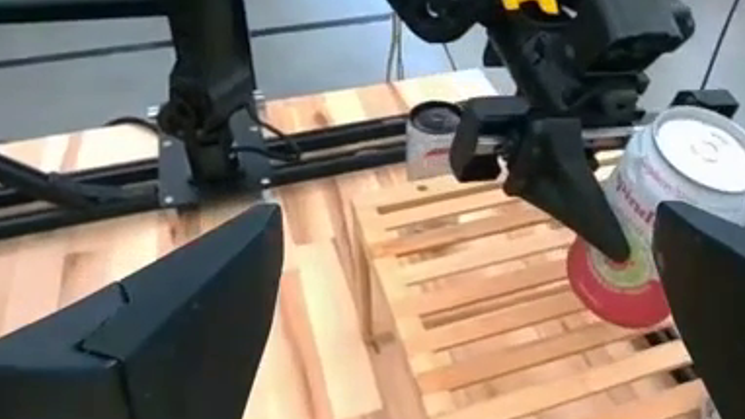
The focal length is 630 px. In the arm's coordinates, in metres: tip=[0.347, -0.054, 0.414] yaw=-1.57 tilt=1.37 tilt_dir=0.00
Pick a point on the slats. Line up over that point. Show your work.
Slats: pixel (480, 330)
Spot straight below the gripper: below the picture
Offset right in the picture ~ 0.033 m
Offset up in the picture ~ 0.179 m
Picture right, in the arm's axes = (cos(yaw), sin(yaw)) = (cos(-1.57), sin(-1.57)) = (0.001, -1.000)
Picture up, in the arm's axes = (-sin(yaw), cos(yaw)) = (1.000, 0.001)
Move = offset right * picture right + offset up * picture up = 0.033 * (0.001, -1.000) + 0.179 * (1.000, 0.001) = (0.179, -0.033) m
New position = tip + move = (0.347, -0.054) + (0.179, -0.033) = (0.526, -0.087) m
Length of the move = sqrt(0.179**2 + (-0.033)**2) = 0.182 m
Already lined up (within 0.02 m)? 0.182 >= 0.02, so no
